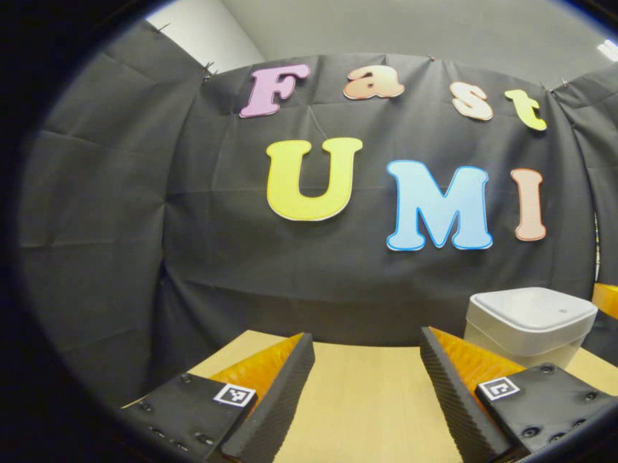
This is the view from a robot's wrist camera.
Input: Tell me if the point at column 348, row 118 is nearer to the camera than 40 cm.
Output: no
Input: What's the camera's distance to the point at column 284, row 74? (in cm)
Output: 80.3 cm
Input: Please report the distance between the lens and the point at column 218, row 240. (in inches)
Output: 32.0 in
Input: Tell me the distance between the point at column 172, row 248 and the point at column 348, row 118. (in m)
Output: 0.903 m
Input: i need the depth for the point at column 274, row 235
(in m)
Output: 0.759 m
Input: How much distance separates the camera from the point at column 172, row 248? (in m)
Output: 0.871 m
